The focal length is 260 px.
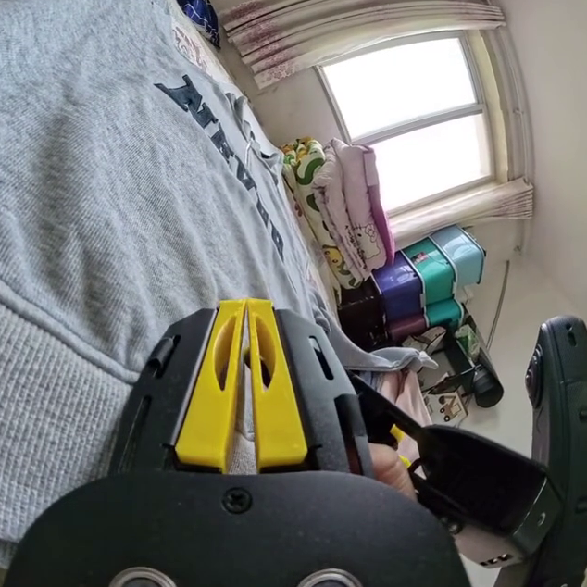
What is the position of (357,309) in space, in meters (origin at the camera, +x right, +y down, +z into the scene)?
(0.575, 0.141, 2.304)

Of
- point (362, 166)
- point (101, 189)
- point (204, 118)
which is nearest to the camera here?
point (101, 189)

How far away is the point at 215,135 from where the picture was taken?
1.173 feet

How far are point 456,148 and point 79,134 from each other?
324.1 cm

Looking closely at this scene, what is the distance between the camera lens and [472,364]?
6.687ft

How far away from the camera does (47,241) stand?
76 mm

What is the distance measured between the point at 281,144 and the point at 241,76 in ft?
2.214

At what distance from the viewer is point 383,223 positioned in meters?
1.747

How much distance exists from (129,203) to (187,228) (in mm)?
58

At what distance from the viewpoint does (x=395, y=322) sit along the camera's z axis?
2.491 metres

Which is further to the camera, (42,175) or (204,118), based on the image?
(204,118)

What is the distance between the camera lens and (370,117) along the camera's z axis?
6.894ft

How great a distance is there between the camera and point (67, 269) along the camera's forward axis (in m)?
0.083

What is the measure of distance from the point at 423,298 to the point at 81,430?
2617 millimetres

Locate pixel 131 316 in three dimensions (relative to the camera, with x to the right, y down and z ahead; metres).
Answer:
(-0.078, 0.011, 0.110)

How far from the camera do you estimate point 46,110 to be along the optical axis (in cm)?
7.8

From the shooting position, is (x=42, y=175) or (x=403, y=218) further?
(x=403, y=218)

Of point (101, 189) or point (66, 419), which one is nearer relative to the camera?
point (66, 419)

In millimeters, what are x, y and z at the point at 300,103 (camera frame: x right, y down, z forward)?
(125, -1580, 1856)

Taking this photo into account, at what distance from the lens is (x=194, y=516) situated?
1.55 inches

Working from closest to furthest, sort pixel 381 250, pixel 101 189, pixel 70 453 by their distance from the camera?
pixel 70 453 < pixel 101 189 < pixel 381 250

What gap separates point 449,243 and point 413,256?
39.8cm

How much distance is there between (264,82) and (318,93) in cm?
47.4
